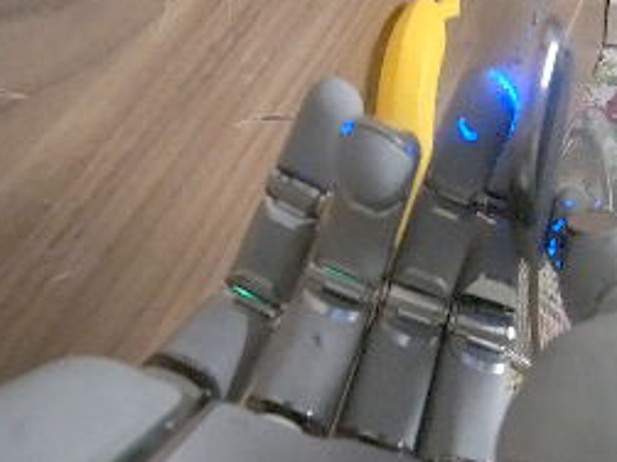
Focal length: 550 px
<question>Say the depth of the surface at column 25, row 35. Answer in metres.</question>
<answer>About 0.184 metres.</answer>
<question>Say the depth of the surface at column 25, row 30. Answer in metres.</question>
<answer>About 0.184 metres.</answer>
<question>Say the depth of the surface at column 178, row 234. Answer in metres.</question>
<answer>About 0.235 metres.</answer>
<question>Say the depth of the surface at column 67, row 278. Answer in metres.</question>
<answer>About 0.203 metres.</answer>
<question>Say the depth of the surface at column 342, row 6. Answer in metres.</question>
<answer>About 0.295 metres.</answer>
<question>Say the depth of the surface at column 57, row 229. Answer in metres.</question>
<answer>About 0.199 metres.</answer>
